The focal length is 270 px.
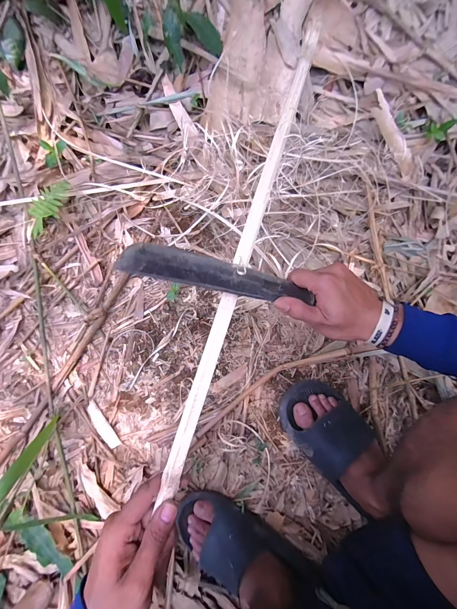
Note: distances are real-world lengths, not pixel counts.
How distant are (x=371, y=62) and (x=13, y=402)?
43.87 inches

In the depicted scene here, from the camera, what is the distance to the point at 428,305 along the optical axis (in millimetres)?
586

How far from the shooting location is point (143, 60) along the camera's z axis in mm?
666

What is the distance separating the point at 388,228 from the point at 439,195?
0.422 ft

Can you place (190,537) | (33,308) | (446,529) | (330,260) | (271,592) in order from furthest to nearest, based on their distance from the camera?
(330,260) > (33,308) > (190,537) > (271,592) > (446,529)

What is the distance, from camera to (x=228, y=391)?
1.656ft

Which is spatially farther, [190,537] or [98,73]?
[98,73]

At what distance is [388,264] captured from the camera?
2.014 feet

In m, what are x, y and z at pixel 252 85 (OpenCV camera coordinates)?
(0.054, -0.505, 0.622)

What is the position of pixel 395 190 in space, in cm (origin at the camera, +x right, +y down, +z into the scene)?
(37.2, -25.4, 60.3)

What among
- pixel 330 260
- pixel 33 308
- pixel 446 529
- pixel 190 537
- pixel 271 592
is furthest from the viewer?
pixel 330 260

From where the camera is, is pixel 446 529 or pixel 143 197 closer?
pixel 446 529

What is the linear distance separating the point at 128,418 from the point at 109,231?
1.197 feet

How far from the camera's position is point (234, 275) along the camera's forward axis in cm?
28.3

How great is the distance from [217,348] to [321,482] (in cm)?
37.3

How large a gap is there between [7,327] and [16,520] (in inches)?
12.97

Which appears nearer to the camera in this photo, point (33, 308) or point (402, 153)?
point (33, 308)

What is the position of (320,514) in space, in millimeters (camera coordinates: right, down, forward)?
(158, 363, 466)

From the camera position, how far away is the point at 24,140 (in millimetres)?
611

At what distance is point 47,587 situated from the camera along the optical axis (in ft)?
1.414

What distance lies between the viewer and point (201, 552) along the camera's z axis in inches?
17.94

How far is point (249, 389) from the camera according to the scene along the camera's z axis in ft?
1.647

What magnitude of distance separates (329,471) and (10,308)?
2.150 ft
